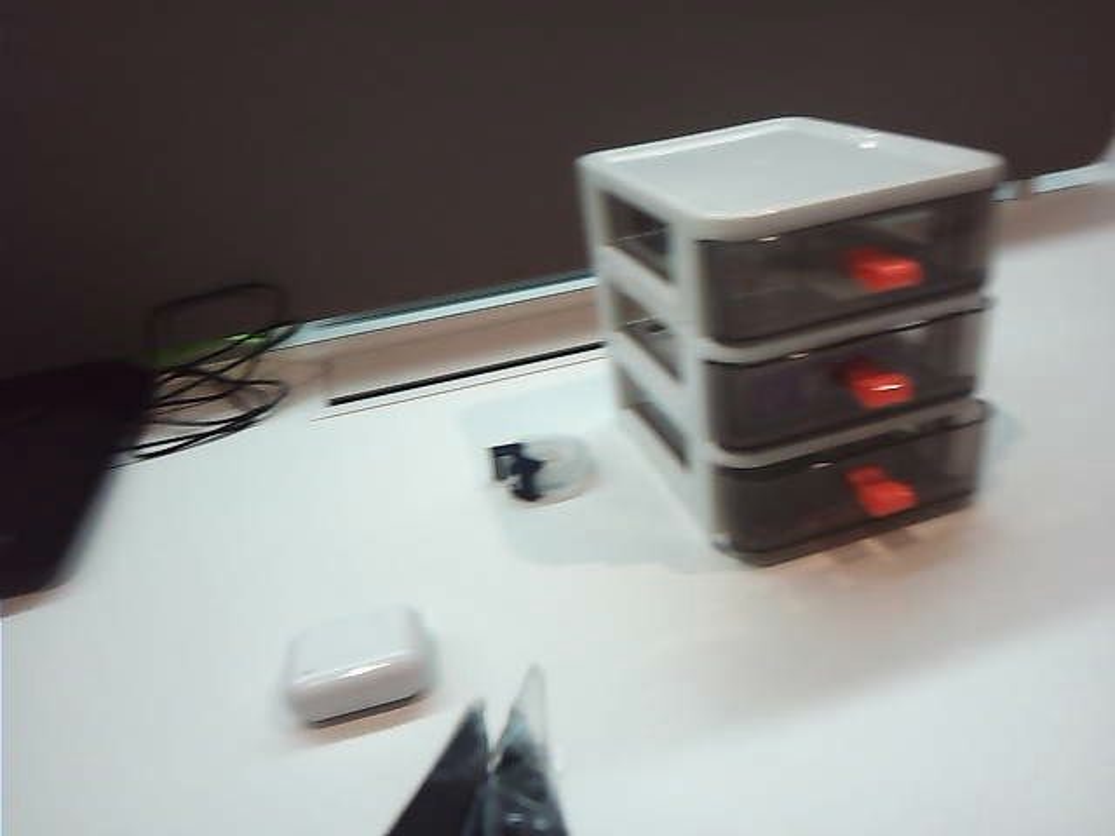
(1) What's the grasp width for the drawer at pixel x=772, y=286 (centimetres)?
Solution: About 3.7 cm.
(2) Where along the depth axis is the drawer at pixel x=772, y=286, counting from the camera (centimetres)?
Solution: Somewhere near 30.3 cm.
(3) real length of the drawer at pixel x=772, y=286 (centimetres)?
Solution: Approximately 11.3 cm.
